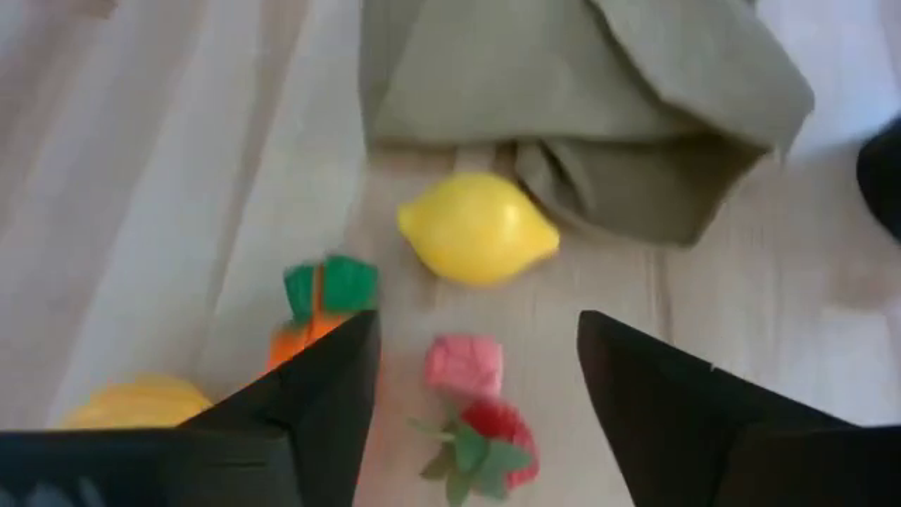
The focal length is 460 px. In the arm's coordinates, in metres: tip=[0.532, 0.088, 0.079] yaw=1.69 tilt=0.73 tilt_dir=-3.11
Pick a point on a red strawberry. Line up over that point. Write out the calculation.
Red strawberry: pixel (486, 430)
Spot straight below the gripper: (465, 364)
Offset right in the image ≈ 0.005 m
Offset up in the image ≈ -0.022 m
Image right, in the arm's axes = (cos(yaw), sin(yaw)) = (cos(1.69), sin(1.69)) = (-0.119, 0.993)
Image up, in the arm's axes = (-sin(yaw), cos(yaw)) = (-0.993, -0.119)
Move = offset right · image right + offset up · image up = 0.005 · (-0.119, 0.993) + (-0.022) · (-0.993, -0.119) = (0.021, 0.008) m
Goal = tip + move = (0.532, 0.088) + (0.021, 0.008) = (0.553, 0.096) m
Distance to move = √(0.021² + 0.008²) = 0.022 m
Lined up before moving (within 0.02 m)? 0.022 ≥ 0.02, so no
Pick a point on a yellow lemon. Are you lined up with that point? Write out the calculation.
Yellow lemon: pixel (476, 228)
Spot straight below the gripper: (465, 364)
Offset right in the image ≈ 0.002 m
Offset up in the image ≈ 0.045 m
Image right, in the arm's axes = (cos(yaw), sin(yaw)) = (cos(1.69), sin(1.69)) = (-0.119, 0.993)
Image up, in the arm's axes = (-sin(yaw), cos(yaw)) = (-0.993, -0.119)
Move = offset right · image right + offset up · image up = 0.002 · (-0.119, 0.993) + 0.045 · (-0.993, -0.119) = (-0.045, -0.003) m
Goal = tip + move = (0.532, 0.088) + (-0.045, -0.003) = (0.487, 0.085) m
Distance to move = √((-0.045)² + (-0.003)²) = 0.045 m
Lined up (within 0.02 m)? 0.045 ≥ 0.02, so no
